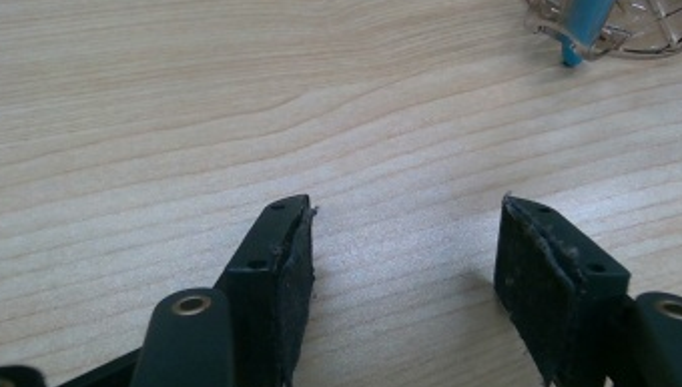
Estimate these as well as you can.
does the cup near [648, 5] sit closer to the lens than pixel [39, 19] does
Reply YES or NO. YES
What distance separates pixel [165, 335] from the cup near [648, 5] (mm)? Best guess: 162 mm.
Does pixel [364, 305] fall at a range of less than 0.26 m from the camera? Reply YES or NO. YES
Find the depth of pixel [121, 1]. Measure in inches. The camera is 6.6 in from pixel [121, 1].
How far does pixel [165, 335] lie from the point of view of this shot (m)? Its depth is about 0.061 m.
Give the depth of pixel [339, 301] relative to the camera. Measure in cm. 10.5 cm from the camera.
